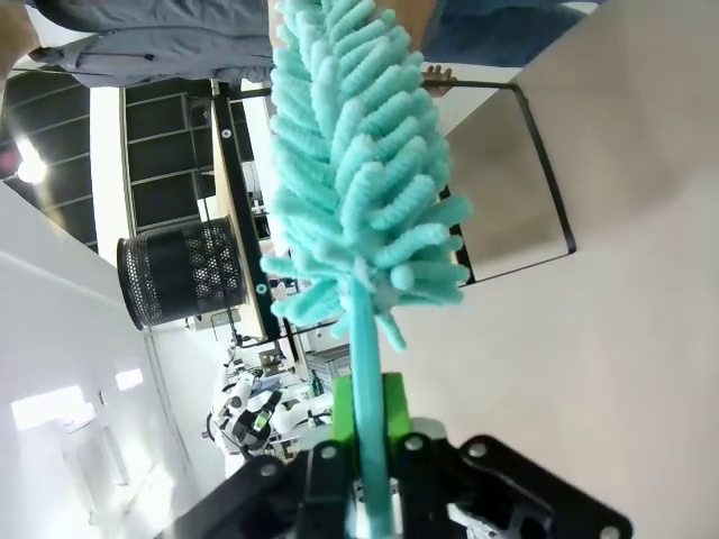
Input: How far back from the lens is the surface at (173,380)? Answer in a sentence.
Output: Its depth is about 5622 mm.
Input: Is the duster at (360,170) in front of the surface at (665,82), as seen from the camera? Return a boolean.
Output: True
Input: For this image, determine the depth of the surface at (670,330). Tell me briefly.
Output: About 340 mm.
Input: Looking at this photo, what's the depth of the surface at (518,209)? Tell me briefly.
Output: Close to 563 mm.
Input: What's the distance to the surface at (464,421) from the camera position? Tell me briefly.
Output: About 932 mm from the camera.
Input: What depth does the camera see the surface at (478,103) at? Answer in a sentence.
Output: The surface at (478,103) sits about 593 mm away.
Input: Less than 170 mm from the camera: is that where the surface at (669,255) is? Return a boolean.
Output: False
